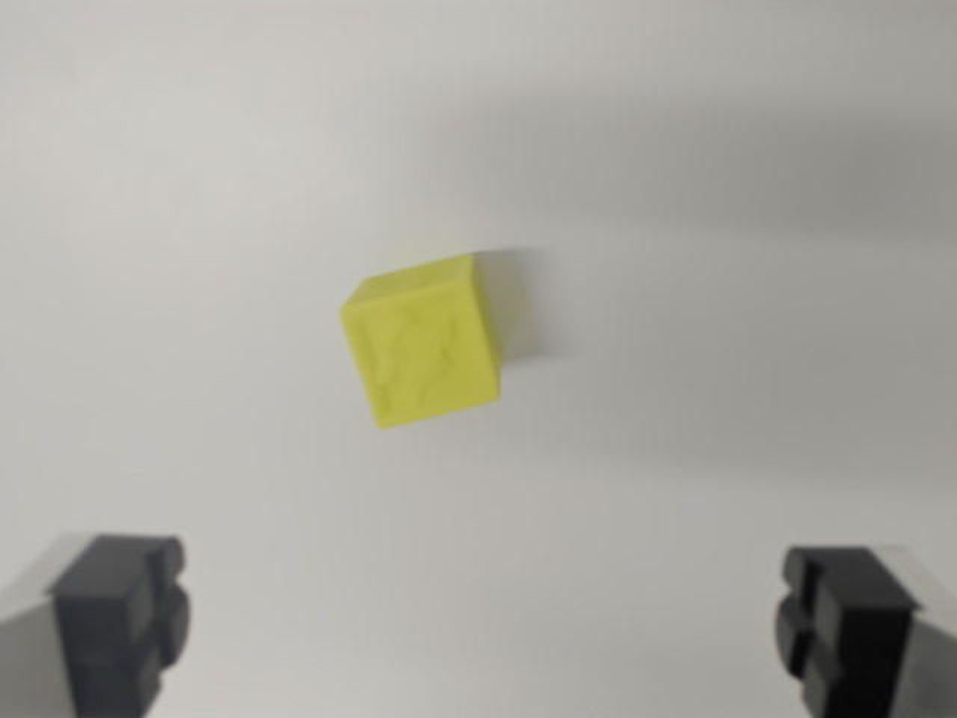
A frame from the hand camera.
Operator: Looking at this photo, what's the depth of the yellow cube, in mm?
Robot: about 303 millimeters
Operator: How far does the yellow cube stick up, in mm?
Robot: about 58 millimeters
